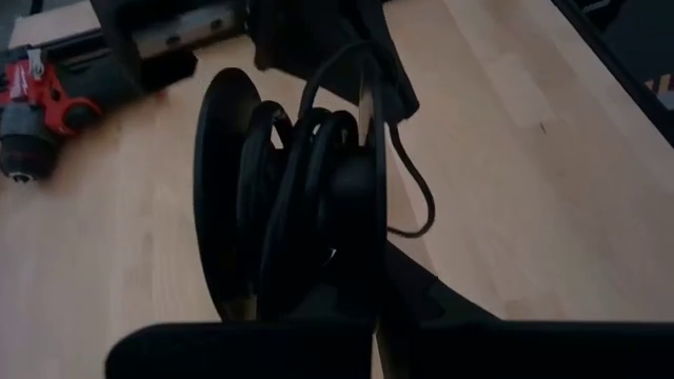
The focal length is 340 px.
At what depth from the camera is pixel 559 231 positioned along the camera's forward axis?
0.975 feet

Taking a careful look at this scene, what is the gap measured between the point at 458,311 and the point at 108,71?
480 mm

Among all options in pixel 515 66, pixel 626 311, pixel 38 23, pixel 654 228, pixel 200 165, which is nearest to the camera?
pixel 200 165

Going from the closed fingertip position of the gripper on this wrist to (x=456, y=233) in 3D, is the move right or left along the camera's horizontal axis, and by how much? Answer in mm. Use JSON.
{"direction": "right", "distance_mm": 96}

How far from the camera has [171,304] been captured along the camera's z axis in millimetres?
316

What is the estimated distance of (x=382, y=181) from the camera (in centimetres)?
9.4

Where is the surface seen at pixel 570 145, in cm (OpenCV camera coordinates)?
(22.5, -4.5, 32.9)

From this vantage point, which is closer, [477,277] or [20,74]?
[477,277]

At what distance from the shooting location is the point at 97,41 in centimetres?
46.8

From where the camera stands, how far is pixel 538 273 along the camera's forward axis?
0.28 meters

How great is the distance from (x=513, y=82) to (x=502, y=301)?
9.26 inches

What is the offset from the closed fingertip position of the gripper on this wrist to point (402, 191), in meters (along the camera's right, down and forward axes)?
(0.052, -0.020, 0.224)

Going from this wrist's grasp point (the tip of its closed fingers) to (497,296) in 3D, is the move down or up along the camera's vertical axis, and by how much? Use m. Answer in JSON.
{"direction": "down", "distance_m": 0.068}

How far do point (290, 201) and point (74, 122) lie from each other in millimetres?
436

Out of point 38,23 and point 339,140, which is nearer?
point 339,140

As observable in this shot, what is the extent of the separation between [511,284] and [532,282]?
0.057 feet

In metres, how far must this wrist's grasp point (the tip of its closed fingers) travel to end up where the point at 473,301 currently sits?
0.21

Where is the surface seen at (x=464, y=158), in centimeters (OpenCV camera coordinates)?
(12.5, -3.4, 33.9)

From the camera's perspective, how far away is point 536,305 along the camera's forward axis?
27.5 cm

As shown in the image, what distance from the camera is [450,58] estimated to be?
15.58 inches

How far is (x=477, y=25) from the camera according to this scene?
1.353 feet

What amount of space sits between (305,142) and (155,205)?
325mm

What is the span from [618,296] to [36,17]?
2.756ft

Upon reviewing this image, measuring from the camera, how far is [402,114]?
0.547 feet

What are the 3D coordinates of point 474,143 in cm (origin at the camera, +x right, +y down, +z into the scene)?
(13.7, -4.9, 34.4)

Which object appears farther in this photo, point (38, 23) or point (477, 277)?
point (38, 23)

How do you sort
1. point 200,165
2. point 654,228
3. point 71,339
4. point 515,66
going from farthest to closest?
point 515,66 → point 71,339 → point 654,228 → point 200,165
